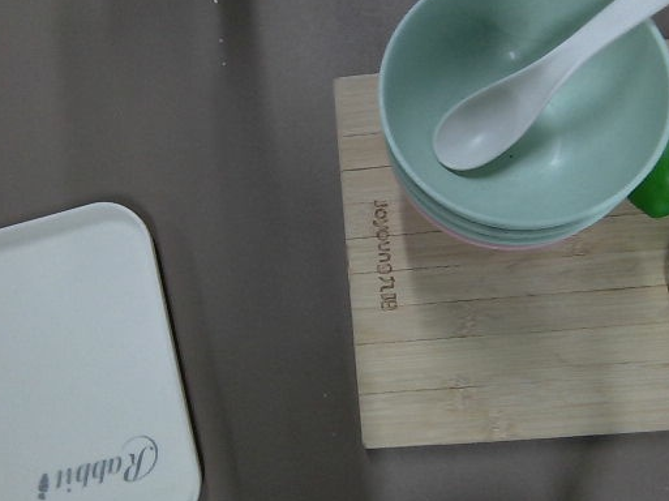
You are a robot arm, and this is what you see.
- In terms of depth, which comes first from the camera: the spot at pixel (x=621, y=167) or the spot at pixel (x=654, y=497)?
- the spot at pixel (x=621, y=167)
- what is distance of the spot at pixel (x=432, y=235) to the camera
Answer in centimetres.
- 37.4 centimeters
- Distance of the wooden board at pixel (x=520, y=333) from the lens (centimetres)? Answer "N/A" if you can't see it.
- 36.1 centimeters
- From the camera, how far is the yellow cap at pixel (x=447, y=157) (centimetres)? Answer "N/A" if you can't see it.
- N/A
